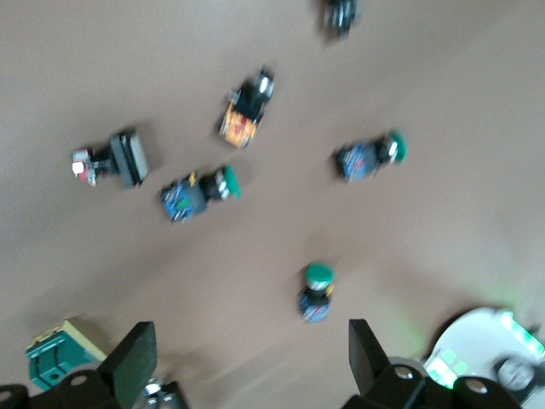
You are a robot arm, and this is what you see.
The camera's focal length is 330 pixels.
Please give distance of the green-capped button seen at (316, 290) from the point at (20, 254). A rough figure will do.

338 mm

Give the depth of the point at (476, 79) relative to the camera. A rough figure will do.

406 mm

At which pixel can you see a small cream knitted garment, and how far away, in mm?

This photo doesn't show any small cream knitted garment.

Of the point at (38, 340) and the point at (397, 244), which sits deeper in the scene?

The point at (397, 244)

